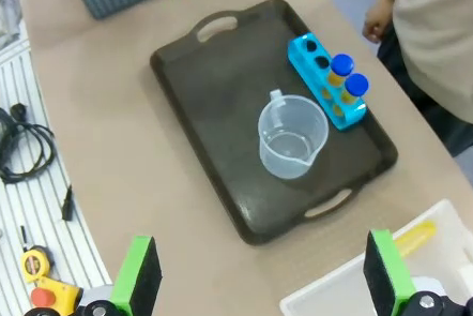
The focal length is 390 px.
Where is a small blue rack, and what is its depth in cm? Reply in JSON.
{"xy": [311, 60], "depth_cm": 63.3}
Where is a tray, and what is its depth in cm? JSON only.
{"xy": [218, 78], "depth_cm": 68.5}
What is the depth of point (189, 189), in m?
0.611
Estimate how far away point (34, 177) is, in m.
0.755
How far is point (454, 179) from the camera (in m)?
0.613
